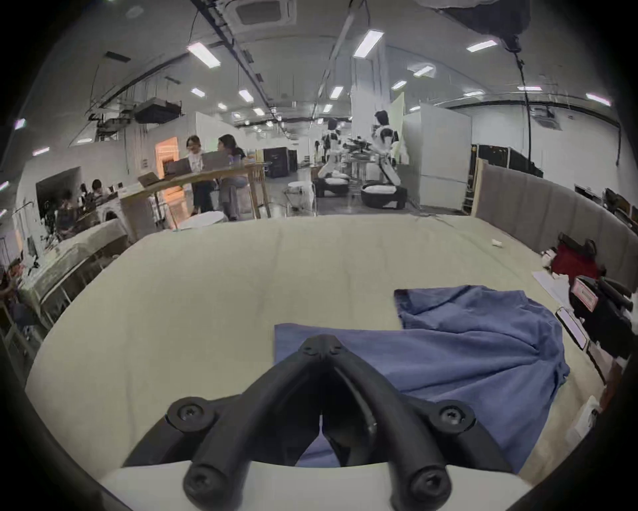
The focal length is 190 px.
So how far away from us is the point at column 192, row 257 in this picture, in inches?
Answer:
Roughly 21.1in from the viewpoint.
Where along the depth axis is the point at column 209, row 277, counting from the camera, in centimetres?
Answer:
It's 44.0cm away.
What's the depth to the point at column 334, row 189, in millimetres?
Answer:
The point at column 334, row 189 sits about 3351mm away.
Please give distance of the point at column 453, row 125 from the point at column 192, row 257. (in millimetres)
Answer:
About 3632mm.
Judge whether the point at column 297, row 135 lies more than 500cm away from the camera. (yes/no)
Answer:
yes
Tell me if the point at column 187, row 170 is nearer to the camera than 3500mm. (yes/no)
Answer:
yes
